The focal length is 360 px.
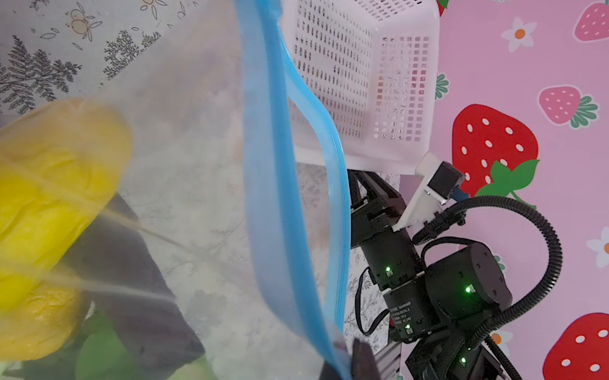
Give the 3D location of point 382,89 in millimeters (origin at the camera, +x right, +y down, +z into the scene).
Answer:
(138, -164, 609)

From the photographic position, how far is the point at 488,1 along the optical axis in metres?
0.675

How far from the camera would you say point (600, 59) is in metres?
0.554

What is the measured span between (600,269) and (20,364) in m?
0.745

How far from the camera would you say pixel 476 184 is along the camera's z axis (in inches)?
27.72

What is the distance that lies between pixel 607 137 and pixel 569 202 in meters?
0.121

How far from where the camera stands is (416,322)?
38.1 centimetres

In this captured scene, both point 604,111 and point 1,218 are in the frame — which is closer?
point 1,218

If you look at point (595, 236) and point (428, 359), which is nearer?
point (428, 359)

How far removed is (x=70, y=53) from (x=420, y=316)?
379 mm

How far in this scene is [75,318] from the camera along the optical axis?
27.3 cm

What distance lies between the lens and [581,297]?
0.593m

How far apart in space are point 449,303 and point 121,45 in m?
0.363

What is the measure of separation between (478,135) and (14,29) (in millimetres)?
701

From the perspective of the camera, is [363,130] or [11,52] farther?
[363,130]

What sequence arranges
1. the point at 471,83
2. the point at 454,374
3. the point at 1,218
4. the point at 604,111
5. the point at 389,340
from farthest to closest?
the point at 389,340 > the point at 471,83 > the point at 604,111 > the point at 454,374 > the point at 1,218

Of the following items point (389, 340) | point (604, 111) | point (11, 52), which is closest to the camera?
point (11, 52)

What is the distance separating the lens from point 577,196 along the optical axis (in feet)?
1.927

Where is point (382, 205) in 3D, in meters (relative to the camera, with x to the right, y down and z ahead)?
(0.087, 0.016, 0.396)

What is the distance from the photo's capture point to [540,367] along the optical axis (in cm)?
64.1

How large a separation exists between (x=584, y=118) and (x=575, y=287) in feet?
0.912

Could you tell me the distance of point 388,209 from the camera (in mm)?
404

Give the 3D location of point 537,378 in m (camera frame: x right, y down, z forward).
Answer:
(0.429, 0.321, 0.646)
